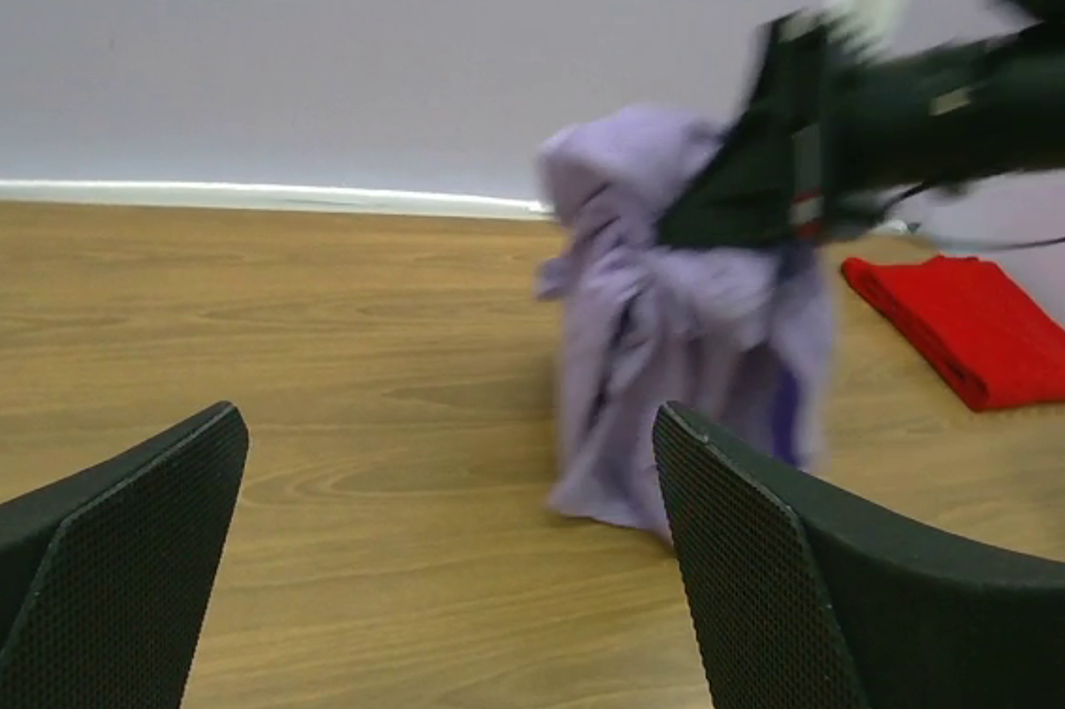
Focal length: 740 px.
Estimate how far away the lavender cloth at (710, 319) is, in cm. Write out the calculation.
Actual size ~ 14.0 cm
Edge pixels: (563, 328), (830, 313)
Size in pixels = sqrt((830 - 563)**2 + (328 - 313)**2) = 267 px
Depth = focal length * actual size / size in pixels = 740 * 14.0 / 267 = 38.8 cm
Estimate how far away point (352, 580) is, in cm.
43.6
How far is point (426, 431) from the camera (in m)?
0.533
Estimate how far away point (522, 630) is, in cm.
43.6
